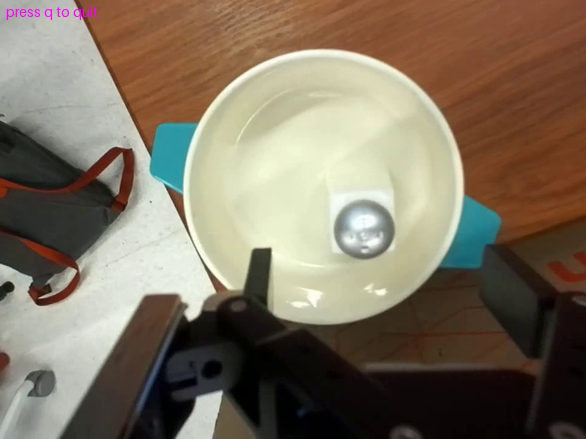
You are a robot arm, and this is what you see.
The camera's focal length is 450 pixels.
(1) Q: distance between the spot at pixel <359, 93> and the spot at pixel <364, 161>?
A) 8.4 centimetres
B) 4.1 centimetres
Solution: B
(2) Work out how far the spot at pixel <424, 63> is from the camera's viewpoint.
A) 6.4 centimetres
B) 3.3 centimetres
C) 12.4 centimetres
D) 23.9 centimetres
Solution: D
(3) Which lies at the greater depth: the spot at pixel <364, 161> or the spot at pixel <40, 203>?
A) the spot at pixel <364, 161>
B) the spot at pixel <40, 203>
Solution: B
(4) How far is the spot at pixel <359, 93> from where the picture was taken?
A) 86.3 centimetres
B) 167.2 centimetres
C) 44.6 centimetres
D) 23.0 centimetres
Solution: D
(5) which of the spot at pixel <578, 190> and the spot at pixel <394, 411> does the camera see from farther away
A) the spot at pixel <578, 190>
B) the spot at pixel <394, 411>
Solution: A
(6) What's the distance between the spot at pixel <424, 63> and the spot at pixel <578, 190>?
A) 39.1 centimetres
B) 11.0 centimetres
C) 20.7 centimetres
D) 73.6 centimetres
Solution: B
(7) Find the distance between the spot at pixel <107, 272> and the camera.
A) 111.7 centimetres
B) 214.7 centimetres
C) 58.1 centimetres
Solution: A
